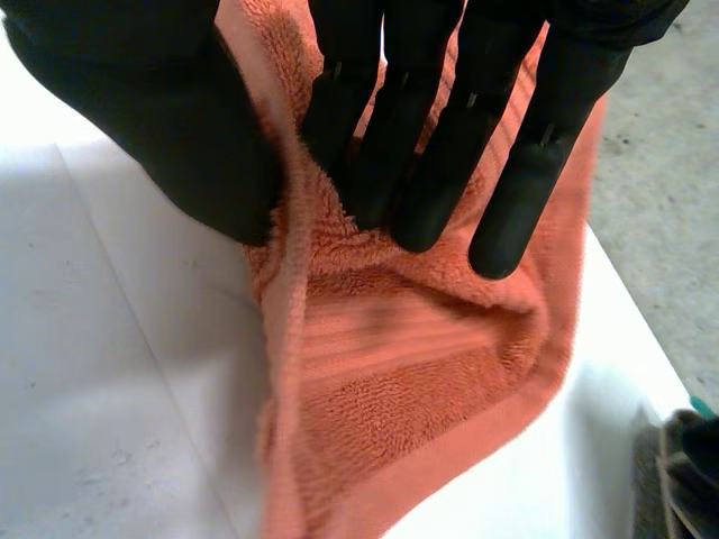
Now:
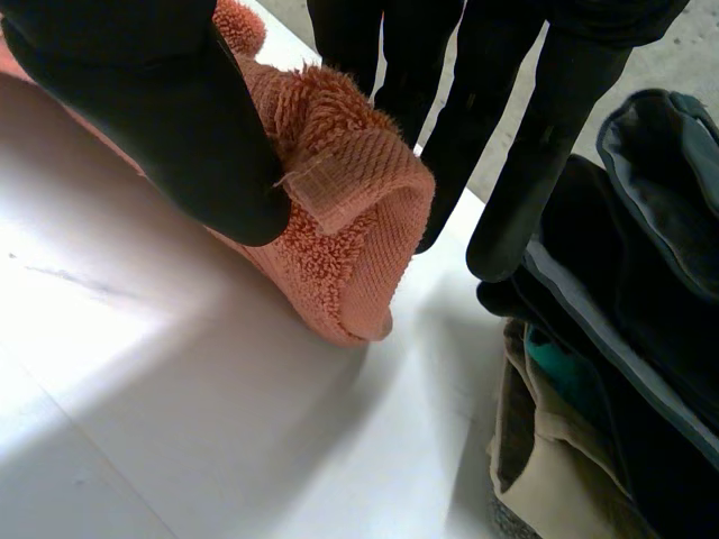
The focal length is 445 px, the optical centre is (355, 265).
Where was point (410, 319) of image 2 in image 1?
[559, 414]
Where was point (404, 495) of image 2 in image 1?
out of view
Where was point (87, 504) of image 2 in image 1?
out of view
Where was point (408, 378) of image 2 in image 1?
[555, 500]
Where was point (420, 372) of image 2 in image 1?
[566, 492]
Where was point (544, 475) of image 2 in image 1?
out of view
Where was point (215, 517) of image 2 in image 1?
out of view
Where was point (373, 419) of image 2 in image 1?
out of view
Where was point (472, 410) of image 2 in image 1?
out of view
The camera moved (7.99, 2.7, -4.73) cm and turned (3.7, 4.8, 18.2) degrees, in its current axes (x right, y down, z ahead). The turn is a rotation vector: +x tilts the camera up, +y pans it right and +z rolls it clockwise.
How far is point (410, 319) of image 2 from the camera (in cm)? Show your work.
Match in image 1: (559, 414)
Lens distortion: small
Without the rotation = (559, 414) rotated by (-3.7, -4.8, -18.2) degrees = (559, 375)
Disparity in x = 559 − 410 = 149 px
Pixels from centre = 559 − 355 = 204 px
Depth = (focal length × move right − pixels from centre × move ahead) / disparity = (445 × 7.99 − 204 × (-4.73)) / 149 = (3555.55 − (-964.92)) / 149 = 4520.47 / 149 = 30.3 cm
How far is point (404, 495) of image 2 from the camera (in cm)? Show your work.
Match in image 1: out of view, so can't triangulate
Depth ≈ 20.4 cm
